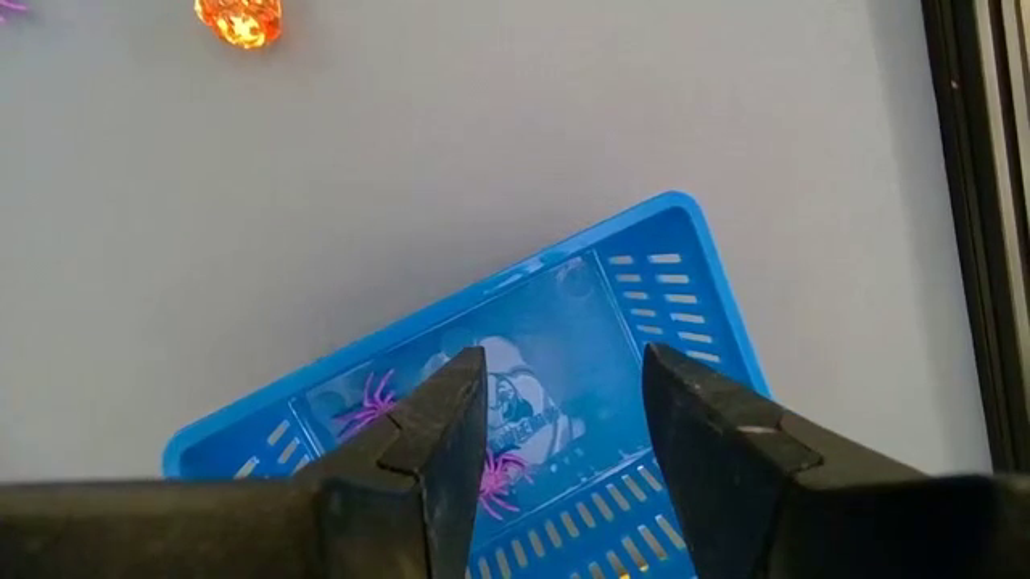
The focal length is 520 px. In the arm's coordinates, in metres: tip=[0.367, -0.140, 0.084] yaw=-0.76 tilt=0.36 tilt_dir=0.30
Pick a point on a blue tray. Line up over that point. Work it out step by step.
Blue tray: at (676, 275)
Going straight down, the gripper lands at: (498, 327)
Offset right in the picture ≈ 0.049 m
Offset up in the picture ≈ 0.020 m
Picture right, in the arm's axes = (cos(yaw), sin(yaw)) = (cos(-0.76), sin(-0.76)) = (0.725, -0.689)
Picture up, in the arm's axes = (-sin(yaw), cos(yaw)) = (0.689, 0.725)
Move = offset right × picture right + offset up × picture up = 0.049 × (0.725, -0.689) + 0.020 × (0.689, 0.725) = (0.049, -0.019) m
New position = tip + move = (0.367, -0.140) + (0.049, -0.019) = (0.416, -0.159) m
Distance to move = √(0.049² + (-0.019)²) = 0.053 m
Lined up before the move (within 0.02 m)? 0.053 ≥ 0.02, so no
